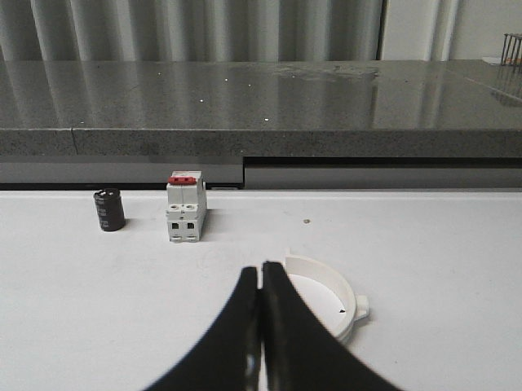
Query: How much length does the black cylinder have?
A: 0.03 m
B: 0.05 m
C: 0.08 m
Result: B
